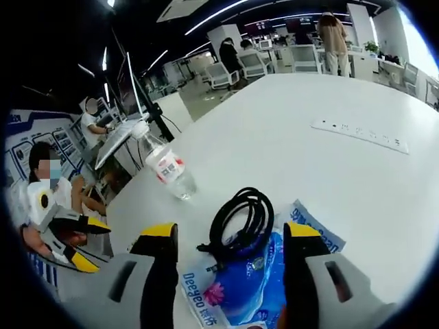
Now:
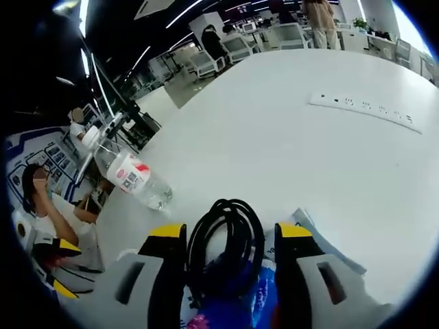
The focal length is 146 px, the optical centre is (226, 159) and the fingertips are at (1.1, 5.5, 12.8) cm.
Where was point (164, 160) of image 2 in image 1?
[188, 159]
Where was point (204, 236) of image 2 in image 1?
[224, 220]
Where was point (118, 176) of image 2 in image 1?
[159, 164]
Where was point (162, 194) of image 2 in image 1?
[189, 186]
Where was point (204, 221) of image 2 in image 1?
[225, 207]
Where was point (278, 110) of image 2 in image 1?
[285, 130]
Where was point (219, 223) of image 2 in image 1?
[240, 207]
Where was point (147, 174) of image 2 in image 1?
[182, 167]
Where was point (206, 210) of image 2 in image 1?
[229, 198]
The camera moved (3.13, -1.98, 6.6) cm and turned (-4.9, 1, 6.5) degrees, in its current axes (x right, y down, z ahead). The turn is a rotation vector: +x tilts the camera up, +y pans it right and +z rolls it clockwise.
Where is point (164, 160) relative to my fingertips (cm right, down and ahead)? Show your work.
Same point in image 1: (188, 159)
Lens distortion: too large to triangulate
Estimated depth ≈ 32.2 cm
Right of the camera ≈ -14.5 cm
Down from the camera ≈ 0.2 cm
Offset = (right, down, depth) - fingertips = (-14.5, 0.2, 32.2) - (1.1, 5.5, 12.8) = (-15.6, -5.3, 19.4) cm
Between the fingers? no
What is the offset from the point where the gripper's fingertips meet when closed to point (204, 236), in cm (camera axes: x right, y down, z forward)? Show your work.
Same point in image 1: (224, 220)
Lens distortion: too large to triangulate
Estimated depth ≈ 15.6 cm
Right of the camera ≈ -2.6 cm
Down from the camera ≈ 9.2 cm
Offset = (right, down, depth) - fingertips = (-2.6, 9.2, 15.6) - (1.1, 5.5, 12.8) = (-3.7, 3.7, 2.8) cm
Between the fingers? no
